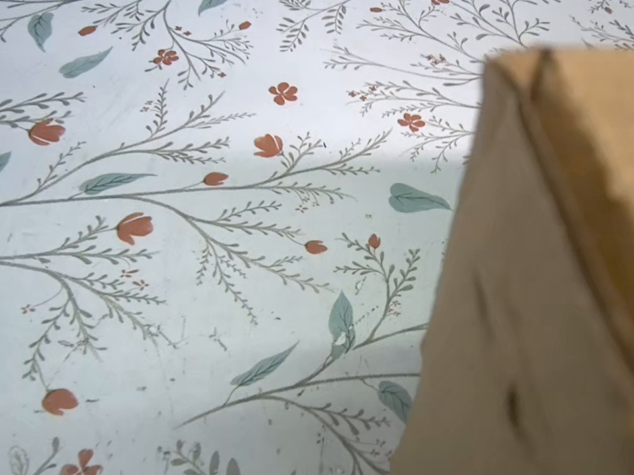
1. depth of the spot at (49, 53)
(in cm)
That's 29.8 cm.
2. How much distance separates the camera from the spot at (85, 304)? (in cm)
It's roughly 20.8 cm from the lens.
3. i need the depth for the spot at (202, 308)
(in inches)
Depth: 8.1 in.
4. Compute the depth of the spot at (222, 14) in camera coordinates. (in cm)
It's roughly 32.0 cm from the lens.
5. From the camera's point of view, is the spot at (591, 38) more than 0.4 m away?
no
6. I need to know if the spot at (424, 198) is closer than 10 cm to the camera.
no
